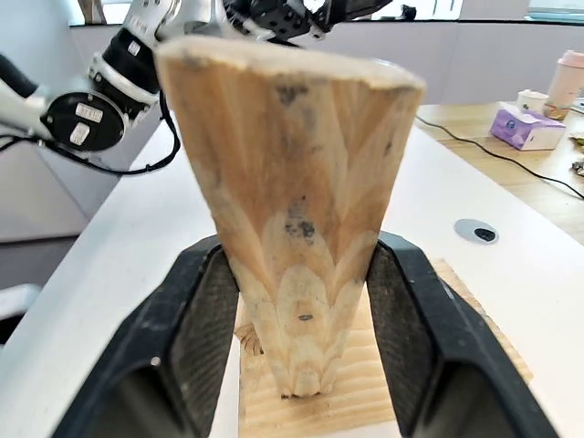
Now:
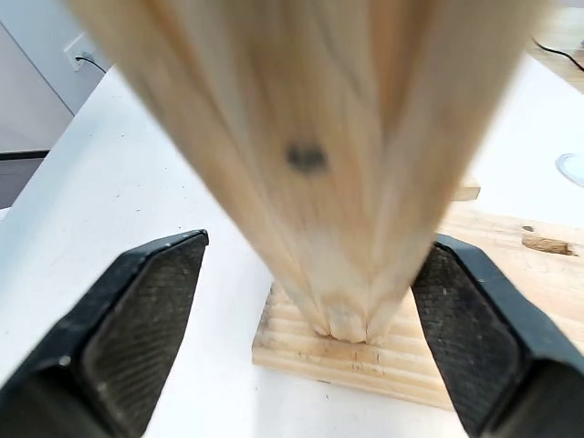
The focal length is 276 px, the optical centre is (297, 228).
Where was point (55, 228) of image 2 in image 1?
[84, 300]
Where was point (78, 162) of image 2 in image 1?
[102, 250]
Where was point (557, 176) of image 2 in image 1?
[452, 236]
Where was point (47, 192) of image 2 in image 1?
[78, 274]
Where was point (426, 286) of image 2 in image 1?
on the gripper
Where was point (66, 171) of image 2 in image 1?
[92, 257]
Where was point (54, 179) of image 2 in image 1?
[83, 264]
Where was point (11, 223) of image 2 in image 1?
[50, 298]
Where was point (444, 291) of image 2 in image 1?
on the gripper
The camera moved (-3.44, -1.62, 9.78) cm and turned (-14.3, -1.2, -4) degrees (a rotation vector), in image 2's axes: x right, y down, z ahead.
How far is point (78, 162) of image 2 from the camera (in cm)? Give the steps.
Match in image 1: (102, 250)
Lens distortion: small
With the camera's turn undone = (102, 250) rotated by (14.3, 1.2, 4) degrees = (109, 167)
Shift in x = 109 - 78 = 31 px
Pixels from centre = 109 - 297 = -188 px
Depth = (focal length * move right - pixels from centre * move ahead) / shift = (276 * (-3.44) - (-188) * 9.78) / 31 = (-949.44 - (-1838.64)) / 31 = 889.2 / 31 = 28.7 cm
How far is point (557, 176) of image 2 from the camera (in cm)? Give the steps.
Match in image 1: (452, 236)
Lens distortion: small
With the camera's turn undone = (452, 236) rotated by (14.3, 1.2, 4) degrees = (464, 177)
Shift in x = 464 - 557 = -93 px
Pixels from centre = 464 - 297 = 167 px
Depth = (focal length * move right - pixels from centre * move ahead) / shift = (276 * (-3.44) - 167 * 9.78) / (-93) = (-949.44 - 1633.26) / (-93) = -2582.7 / (-93) = 27.8 cm
